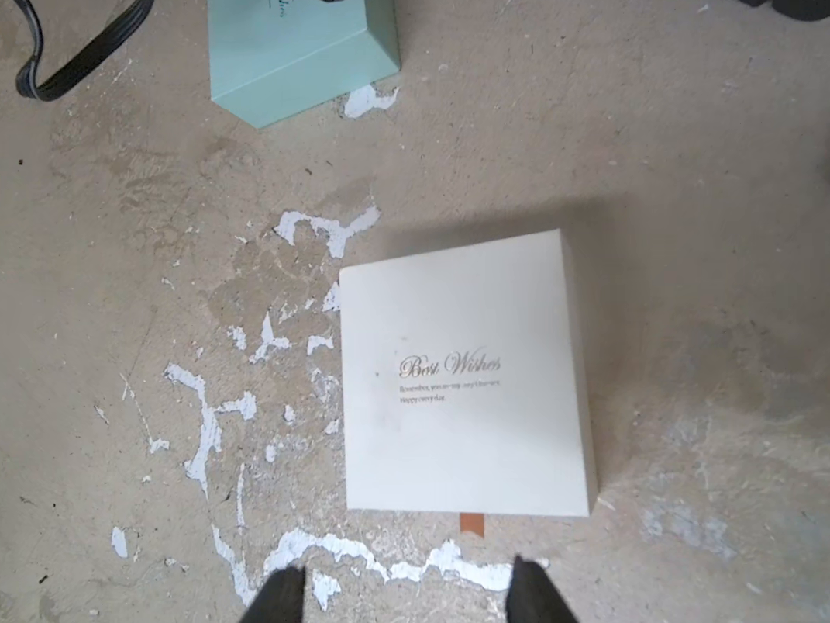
Width across the cream box located at <463, 365>, please.
Answer:
0.092 m
